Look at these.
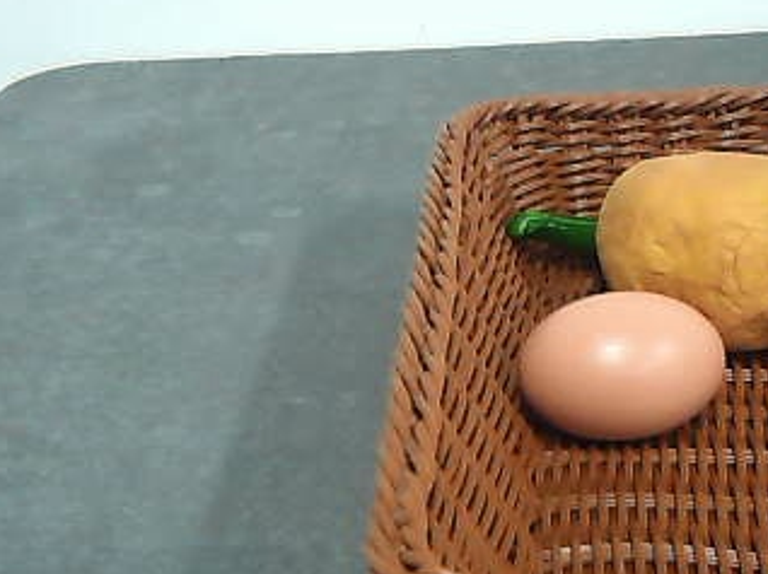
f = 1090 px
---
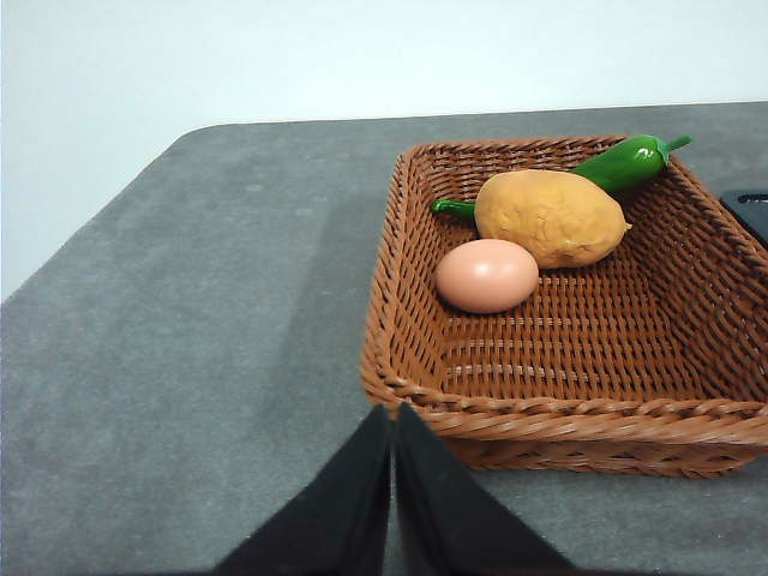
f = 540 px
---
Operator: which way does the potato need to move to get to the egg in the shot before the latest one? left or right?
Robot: left
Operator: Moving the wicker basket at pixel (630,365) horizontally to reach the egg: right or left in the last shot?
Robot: left
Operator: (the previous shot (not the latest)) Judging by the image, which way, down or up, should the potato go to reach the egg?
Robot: down
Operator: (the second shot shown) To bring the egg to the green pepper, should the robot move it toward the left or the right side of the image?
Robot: right
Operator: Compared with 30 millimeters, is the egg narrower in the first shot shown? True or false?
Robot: false
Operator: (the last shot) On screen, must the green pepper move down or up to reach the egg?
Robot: down
